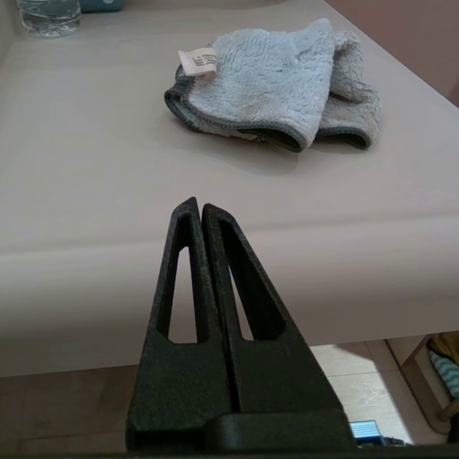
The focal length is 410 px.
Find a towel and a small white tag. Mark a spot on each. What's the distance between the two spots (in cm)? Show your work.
Towel: at (287, 96), depth ≈ 25.8 cm
Small white tag: at (199, 59), depth ≈ 26.3 cm
Difference in the image plane ≈ 6.1 cm
Depth difference = 26.3 - 25.8 = 0.5 cm
Distance = √(difference in the image plane² + depth difference²) = √(6.1² + 0.5²) = 6.1 cm
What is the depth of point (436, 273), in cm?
21.6
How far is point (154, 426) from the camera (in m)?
0.066
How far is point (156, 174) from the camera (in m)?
0.261
